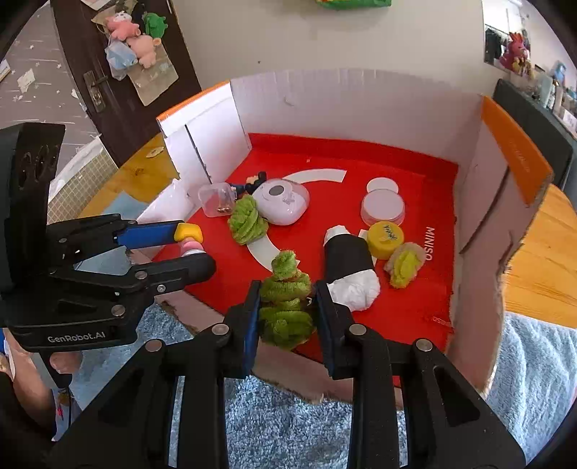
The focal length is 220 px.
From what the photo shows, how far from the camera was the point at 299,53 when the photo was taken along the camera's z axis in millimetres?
910

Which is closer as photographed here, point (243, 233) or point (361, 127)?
point (243, 233)

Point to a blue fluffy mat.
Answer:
(289, 422)

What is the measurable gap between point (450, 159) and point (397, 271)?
0.135 metres

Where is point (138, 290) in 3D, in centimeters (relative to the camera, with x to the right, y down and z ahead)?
(-7.5, 3.1, 9.2)

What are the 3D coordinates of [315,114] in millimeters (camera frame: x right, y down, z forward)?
(31, -124, 216)

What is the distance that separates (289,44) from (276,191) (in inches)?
46.36

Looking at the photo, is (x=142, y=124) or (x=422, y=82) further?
(x=142, y=124)

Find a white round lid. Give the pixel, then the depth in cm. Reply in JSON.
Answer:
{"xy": [384, 209], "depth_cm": 17.3}

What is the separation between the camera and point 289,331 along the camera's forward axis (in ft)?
0.291

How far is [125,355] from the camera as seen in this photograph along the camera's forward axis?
0.461 ft

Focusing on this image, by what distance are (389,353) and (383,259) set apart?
0.313 ft

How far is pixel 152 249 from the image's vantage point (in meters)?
0.195

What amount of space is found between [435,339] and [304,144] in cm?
23.3

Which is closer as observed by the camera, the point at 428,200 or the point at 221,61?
the point at 428,200

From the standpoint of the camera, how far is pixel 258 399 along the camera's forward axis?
0.113 metres

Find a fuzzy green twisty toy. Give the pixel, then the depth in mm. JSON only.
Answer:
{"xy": [285, 299], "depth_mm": 100}

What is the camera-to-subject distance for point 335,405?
0.102 meters

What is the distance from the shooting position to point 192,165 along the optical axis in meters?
0.222

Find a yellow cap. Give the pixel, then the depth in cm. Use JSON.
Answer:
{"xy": [386, 235], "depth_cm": 15.6}

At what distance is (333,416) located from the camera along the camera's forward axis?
0.097 meters
